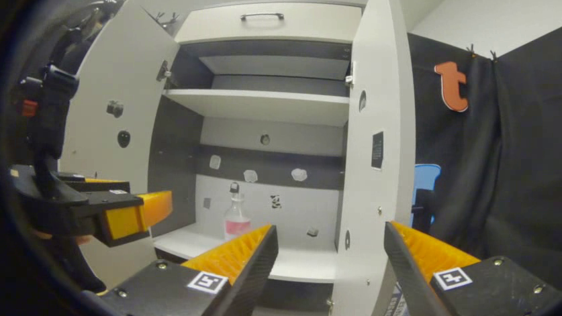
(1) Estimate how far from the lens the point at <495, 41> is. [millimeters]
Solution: roughly 511 millimeters
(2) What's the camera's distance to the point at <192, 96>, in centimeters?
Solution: roughly 50.6 centimeters
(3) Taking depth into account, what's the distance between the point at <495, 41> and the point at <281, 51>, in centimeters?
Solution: roughly 114.5 centimeters
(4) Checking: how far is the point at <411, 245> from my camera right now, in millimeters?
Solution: roughly 103 millimeters
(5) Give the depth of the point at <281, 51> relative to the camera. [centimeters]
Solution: roughly 50.6 centimeters
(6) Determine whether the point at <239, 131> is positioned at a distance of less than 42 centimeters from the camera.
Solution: no
